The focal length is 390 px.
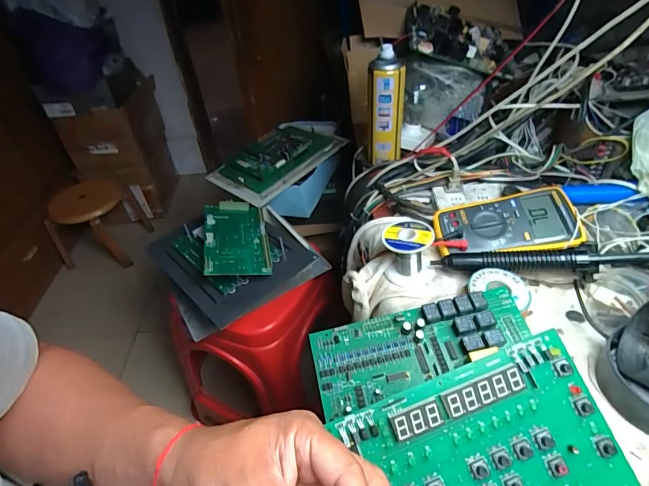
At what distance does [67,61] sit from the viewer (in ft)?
4.059

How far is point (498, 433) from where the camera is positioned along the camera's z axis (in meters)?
0.312

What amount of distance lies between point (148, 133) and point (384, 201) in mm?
1277

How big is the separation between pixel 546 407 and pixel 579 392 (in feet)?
0.091

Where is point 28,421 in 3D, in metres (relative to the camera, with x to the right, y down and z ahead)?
(-0.224, 0.134, 0.303)

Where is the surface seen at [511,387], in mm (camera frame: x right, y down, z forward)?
(142, 109, 311)

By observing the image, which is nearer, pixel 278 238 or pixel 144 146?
pixel 278 238

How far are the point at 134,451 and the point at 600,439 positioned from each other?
0.334 metres

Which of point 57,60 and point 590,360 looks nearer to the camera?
point 590,360

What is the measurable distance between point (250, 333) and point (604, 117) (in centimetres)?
69.4

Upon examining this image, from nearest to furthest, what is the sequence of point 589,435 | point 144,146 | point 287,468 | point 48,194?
point 287,468 < point 589,435 < point 48,194 < point 144,146

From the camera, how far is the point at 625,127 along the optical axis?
0.593 m

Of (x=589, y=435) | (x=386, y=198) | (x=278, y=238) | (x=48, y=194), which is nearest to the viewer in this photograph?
(x=589, y=435)

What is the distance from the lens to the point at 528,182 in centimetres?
63.2

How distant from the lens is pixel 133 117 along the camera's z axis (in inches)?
57.38

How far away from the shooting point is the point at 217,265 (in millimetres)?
694

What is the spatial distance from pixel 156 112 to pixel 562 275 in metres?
1.702

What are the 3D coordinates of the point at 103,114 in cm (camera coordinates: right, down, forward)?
(-79.2, -46.4, 137.8)

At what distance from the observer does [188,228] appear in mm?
833

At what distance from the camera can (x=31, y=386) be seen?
0.317m

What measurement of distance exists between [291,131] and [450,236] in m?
0.613

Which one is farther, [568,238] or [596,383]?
[568,238]

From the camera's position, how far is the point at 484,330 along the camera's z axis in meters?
0.412
